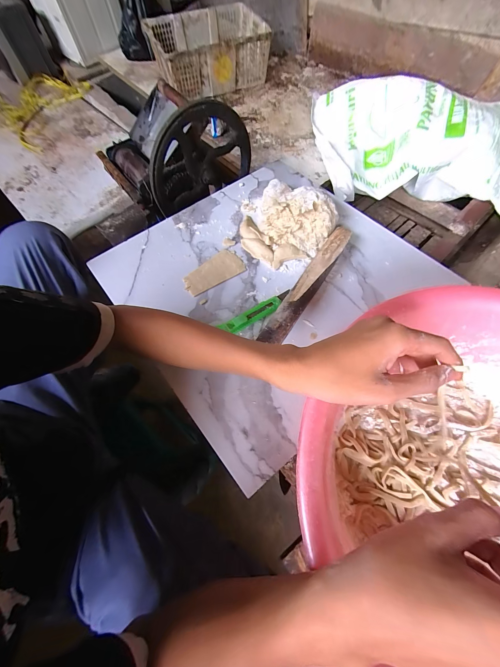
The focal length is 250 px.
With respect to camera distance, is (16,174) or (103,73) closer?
(16,174)

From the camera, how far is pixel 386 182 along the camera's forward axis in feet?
2.611

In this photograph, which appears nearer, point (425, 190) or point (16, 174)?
point (425, 190)

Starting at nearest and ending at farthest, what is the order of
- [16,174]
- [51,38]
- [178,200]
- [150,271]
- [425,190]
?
[150,271] → [178,200] → [425,190] → [16,174] → [51,38]

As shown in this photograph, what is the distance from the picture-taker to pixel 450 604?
0.128 m

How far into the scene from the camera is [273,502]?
1.004 m

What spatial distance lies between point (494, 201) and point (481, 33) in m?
0.739

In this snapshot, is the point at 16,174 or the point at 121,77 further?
the point at 121,77

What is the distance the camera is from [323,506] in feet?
0.700

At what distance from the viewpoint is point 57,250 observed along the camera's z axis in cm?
44.2

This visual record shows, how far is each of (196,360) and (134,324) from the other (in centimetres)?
8.8

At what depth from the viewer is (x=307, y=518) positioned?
0.202 meters

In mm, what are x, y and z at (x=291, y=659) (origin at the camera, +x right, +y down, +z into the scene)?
(27, 215, 157)

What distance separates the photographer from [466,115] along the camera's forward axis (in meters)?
0.703

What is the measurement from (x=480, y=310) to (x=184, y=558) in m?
0.497

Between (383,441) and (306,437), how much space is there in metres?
0.156

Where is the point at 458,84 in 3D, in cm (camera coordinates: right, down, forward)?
(86.6, -103.2, 106.5)

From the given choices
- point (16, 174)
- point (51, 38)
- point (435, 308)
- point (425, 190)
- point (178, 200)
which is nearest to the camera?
point (435, 308)

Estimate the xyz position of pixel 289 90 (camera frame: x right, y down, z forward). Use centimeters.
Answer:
(18.0, -108.2, 115.0)

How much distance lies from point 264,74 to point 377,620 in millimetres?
1620

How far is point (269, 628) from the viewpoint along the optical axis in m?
0.168

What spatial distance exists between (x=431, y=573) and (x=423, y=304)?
0.860 feet

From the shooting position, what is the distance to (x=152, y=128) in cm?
62.5
